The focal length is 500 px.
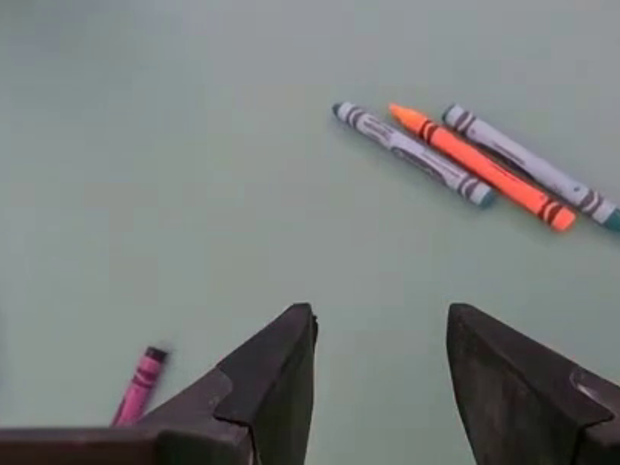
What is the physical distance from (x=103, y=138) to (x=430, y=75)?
0.601 feet

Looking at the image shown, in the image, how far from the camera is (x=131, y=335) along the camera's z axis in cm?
23.4

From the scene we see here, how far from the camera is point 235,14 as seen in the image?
0.972ft

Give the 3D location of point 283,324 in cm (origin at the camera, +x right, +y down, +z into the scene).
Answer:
(-0.5, 1.8, 9.5)

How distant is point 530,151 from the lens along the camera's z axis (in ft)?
0.705

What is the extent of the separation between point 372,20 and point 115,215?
172mm

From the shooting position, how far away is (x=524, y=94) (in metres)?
0.242

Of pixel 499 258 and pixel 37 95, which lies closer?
pixel 499 258

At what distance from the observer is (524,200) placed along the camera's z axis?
0.210m

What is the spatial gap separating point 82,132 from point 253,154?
106 millimetres

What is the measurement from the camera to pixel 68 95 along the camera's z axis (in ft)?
0.989

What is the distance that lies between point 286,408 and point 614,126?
22.4 cm

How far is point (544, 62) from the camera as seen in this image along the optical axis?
247 millimetres

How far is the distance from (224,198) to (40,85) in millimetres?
151

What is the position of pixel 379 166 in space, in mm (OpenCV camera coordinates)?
(34, -32, 242)

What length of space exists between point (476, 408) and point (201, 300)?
16.8 centimetres

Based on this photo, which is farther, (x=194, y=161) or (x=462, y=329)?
(x=194, y=161)

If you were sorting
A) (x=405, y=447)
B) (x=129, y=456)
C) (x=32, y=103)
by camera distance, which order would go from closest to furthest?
(x=129, y=456)
(x=405, y=447)
(x=32, y=103)

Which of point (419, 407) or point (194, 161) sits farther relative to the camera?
point (194, 161)

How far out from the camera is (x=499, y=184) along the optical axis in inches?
8.42

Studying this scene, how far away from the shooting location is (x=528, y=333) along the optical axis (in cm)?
19.7

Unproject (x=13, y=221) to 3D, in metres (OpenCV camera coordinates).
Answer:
(-0.160, -0.006, 0.275)

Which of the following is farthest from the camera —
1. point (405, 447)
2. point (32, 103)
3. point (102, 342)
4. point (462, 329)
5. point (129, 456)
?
point (32, 103)
